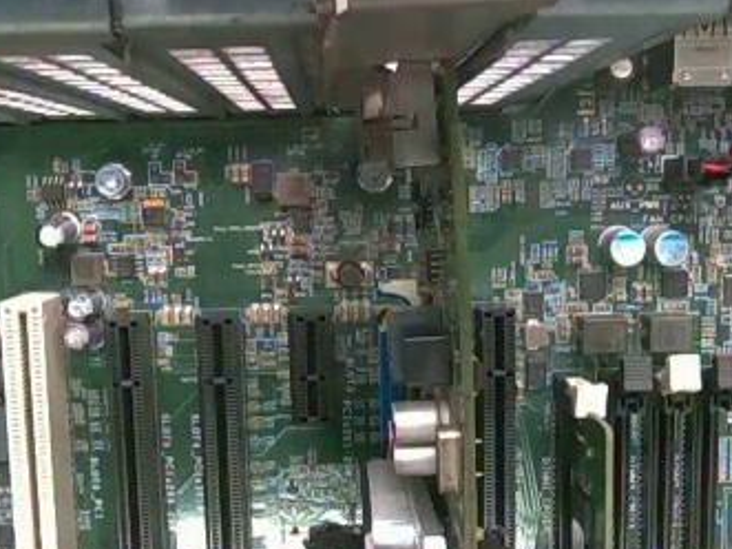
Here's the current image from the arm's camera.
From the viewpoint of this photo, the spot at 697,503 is 20.4 cm away.
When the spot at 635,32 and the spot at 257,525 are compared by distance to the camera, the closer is the spot at 635,32.
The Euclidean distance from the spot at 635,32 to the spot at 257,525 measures 14.6 cm.
